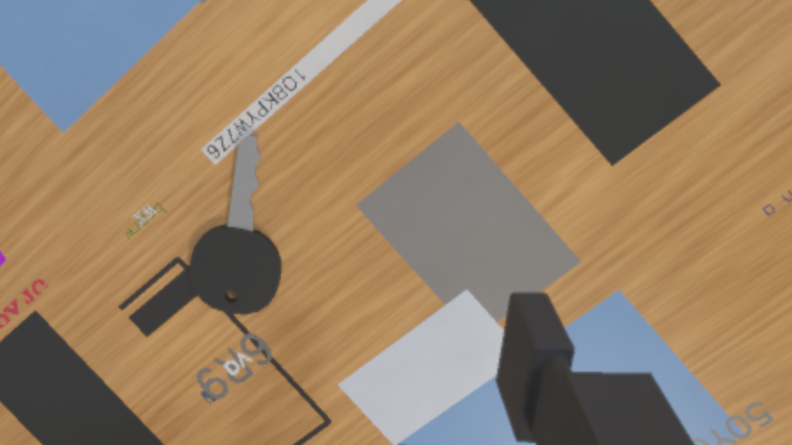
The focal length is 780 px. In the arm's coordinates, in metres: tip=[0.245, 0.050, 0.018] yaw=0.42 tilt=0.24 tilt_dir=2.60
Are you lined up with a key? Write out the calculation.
Key: at (238, 248)
Where the gripper would land: (281, 196)
Offset right in the picture ≈ -0.013 m
Offset up in the picture ≈ -0.016 m
Picture right, in the arm's axes = (cos(yaw), sin(yaw)) = (cos(0.42), sin(0.42)) = (0.913, 0.408)
Picture up, in the arm's axes = (-sin(yaw), cos(yaw)) = (-0.408, 0.913)
Move = offset right × picture right + offset up × picture up = -0.013 × (0.913, 0.408) + (-0.016) × (-0.408, 0.913) = (-0.005, -0.020) m
New position = tip + move = (0.245, 0.050) + (-0.005, -0.020) = (0.240, 0.030) m
Distance to move = √((-0.005)² + (-0.020)²) = 0.021 m
Lined up (within 0.02 m)? 0.021 ≥ 0.02, so no
